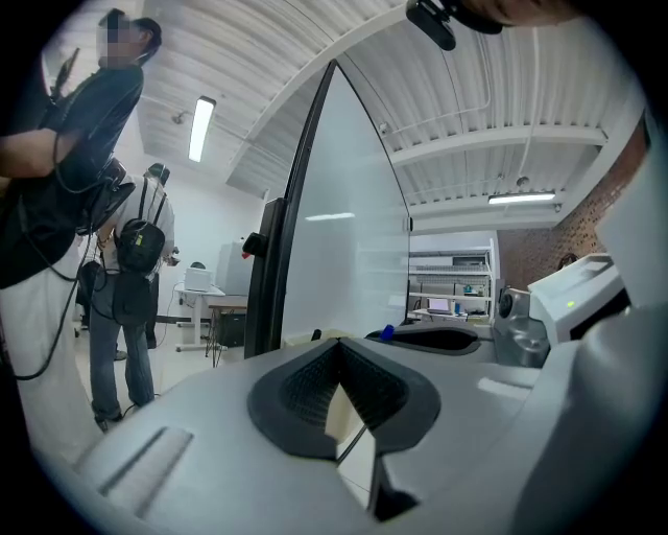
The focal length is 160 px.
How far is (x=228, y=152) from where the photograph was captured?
1.88m

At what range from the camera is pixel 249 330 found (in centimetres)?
15.6

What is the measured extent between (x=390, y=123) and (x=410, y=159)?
55.3cm

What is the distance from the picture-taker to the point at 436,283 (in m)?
3.80

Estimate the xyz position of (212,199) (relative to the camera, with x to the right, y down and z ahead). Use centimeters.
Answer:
(-219.4, -118.3, 228.4)

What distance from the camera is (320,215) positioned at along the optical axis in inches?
9.95

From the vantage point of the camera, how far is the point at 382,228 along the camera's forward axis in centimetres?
56.1

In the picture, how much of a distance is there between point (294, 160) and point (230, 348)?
243.9 cm

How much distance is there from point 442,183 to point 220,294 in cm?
386.3

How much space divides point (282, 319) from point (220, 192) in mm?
3335

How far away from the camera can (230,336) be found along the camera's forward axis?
177.0 cm

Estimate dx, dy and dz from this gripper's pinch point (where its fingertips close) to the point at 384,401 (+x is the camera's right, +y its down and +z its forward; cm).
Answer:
(1.7, 1.6, -4.7)

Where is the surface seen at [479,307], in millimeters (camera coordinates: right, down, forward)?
(2673, 791, 2250)

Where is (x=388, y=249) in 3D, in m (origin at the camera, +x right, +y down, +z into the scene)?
(0.229, -0.067, 0.647)

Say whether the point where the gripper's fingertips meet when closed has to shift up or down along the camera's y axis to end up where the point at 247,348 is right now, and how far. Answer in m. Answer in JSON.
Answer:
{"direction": "down", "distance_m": 0.042}

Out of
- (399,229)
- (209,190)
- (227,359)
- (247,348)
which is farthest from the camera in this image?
(209,190)

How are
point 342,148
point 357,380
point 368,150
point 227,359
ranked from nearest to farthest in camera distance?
point 357,380
point 342,148
point 368,150
point 227,359

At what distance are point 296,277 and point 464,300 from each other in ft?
10.83

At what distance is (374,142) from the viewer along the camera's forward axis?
52.0cm

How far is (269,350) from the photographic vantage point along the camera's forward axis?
15.7cm

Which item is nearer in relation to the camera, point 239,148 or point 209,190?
point 239,148

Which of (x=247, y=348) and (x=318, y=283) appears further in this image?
(x=318, y=283)

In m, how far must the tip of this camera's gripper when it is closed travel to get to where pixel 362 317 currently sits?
0.32

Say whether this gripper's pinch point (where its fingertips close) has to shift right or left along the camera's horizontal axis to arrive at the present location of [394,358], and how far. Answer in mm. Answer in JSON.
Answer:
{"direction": "right", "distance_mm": 24}

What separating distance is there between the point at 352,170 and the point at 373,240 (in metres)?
0.21

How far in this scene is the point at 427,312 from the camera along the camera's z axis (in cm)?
233.0
